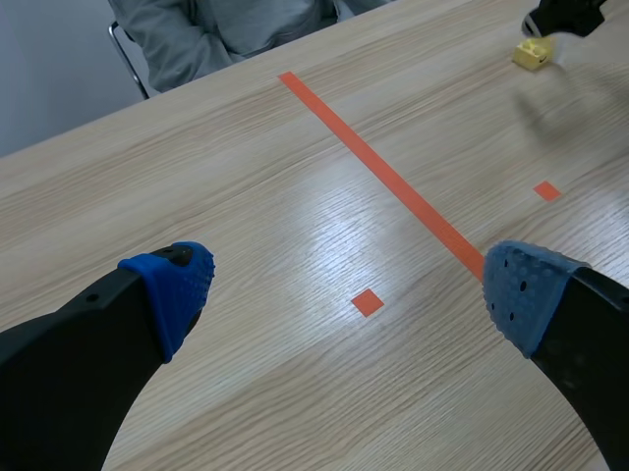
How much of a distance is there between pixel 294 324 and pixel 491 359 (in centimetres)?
15.8

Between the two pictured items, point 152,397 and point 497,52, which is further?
point 497,52

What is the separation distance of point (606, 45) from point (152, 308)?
63.1 centimetres

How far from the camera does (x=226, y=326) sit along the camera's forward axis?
326mm

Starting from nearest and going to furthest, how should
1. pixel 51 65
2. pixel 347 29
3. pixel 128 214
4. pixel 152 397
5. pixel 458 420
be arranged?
1. pixel 458 420
2. pixel 152 397
3. pixel 128 214
4. pixel 347 29
5. pixel 51 65

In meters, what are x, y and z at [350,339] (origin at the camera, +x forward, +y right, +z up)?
(0.313, 0.026, -0.078)

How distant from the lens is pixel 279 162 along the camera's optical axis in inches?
16.61

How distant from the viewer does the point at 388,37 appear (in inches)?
20.97

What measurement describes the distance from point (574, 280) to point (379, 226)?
29.0cm

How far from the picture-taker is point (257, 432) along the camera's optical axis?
281mm

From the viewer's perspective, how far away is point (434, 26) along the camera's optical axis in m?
0.539

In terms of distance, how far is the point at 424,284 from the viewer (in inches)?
13.13

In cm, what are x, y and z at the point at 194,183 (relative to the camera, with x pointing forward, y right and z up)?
(41.5, -13.3, 6.4)

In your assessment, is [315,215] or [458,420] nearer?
[458,420]

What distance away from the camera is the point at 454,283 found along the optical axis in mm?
332

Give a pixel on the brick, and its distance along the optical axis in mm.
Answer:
(531, 54), 470 mm

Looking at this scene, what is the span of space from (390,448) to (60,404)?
0.825 feet

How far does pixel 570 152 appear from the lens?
1.317 ft
